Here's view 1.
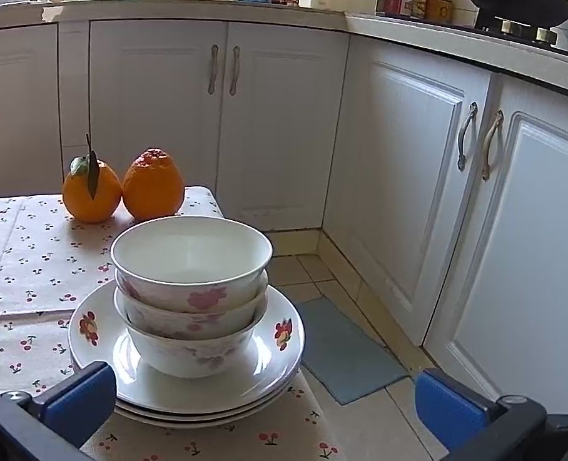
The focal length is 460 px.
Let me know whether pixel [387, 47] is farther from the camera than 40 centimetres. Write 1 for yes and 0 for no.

1

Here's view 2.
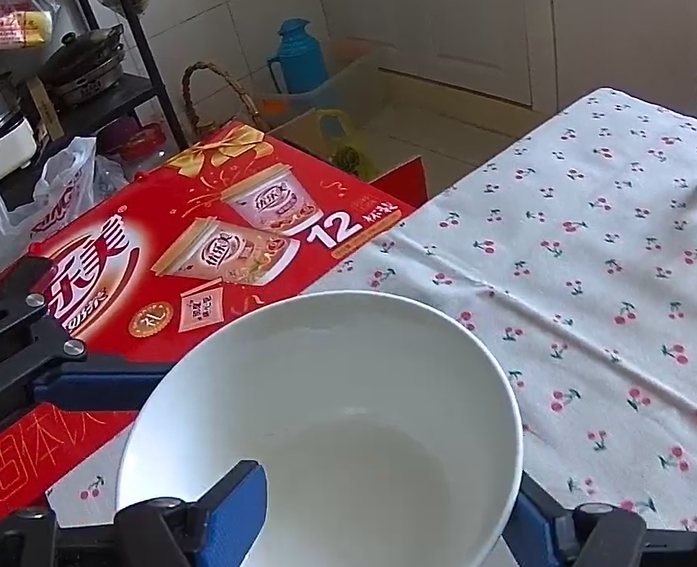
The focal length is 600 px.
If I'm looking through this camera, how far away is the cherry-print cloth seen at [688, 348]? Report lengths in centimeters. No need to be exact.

31 centimetres

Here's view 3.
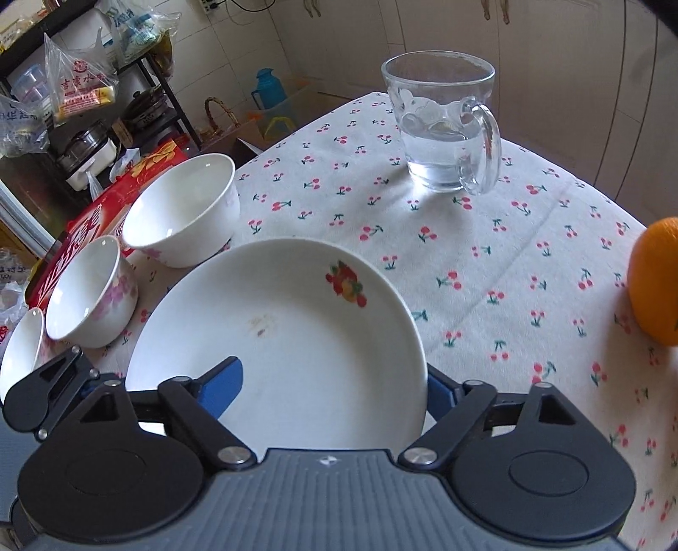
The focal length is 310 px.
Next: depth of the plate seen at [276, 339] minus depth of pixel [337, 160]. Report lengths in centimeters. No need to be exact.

-10 centimetres

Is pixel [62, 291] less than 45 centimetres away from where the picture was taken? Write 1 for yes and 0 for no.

1

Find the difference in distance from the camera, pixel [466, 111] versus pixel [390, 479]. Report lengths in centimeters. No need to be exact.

11 centimetres

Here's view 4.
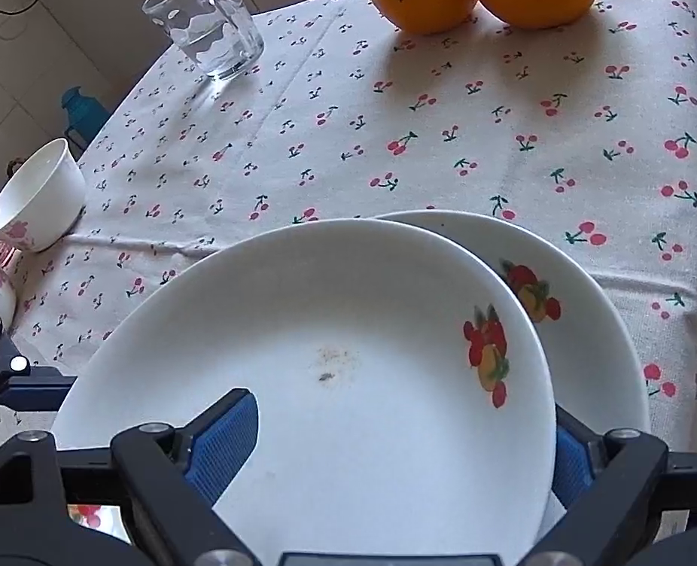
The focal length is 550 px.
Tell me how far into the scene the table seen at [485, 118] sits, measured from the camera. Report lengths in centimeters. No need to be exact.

28 centimetres

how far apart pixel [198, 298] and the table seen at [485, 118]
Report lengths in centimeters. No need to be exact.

18 centimetres

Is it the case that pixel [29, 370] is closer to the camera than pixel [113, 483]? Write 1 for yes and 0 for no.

0

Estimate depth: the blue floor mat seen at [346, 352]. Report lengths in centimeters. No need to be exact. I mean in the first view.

119 centimetres

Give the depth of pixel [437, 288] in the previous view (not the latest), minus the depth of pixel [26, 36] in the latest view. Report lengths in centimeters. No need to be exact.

-136 centimetres

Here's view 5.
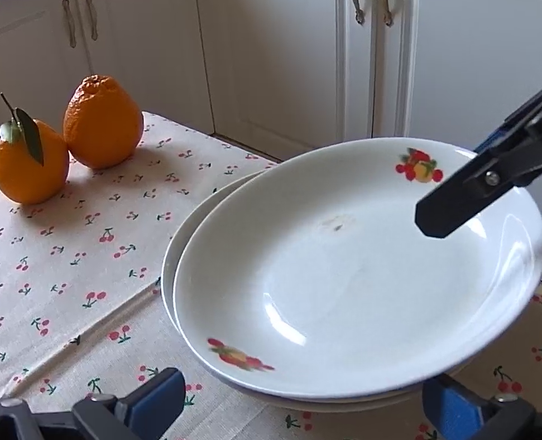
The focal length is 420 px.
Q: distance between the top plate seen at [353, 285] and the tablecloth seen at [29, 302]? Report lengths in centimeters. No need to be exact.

21 centimetres

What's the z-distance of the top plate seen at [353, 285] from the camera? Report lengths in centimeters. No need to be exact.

19 centimetres

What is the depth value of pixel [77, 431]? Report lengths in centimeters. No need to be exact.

8 centimetres

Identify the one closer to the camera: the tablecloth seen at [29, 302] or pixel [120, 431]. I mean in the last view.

Pixel [120, 431]

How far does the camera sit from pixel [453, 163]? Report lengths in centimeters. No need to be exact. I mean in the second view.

155 centimetres

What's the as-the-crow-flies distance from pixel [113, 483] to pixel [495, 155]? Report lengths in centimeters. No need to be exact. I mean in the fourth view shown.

23 centimetres

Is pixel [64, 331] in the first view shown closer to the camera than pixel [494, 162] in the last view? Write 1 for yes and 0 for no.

0

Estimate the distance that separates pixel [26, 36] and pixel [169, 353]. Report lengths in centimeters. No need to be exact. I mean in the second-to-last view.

190 centimetres

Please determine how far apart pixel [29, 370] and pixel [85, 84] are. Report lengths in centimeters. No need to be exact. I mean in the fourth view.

191 centimetres

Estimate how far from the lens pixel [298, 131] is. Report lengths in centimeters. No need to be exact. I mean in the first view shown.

139 centimetres

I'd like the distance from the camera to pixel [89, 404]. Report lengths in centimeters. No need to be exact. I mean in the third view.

7 centimetres

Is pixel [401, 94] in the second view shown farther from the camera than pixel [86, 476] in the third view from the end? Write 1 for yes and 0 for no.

1

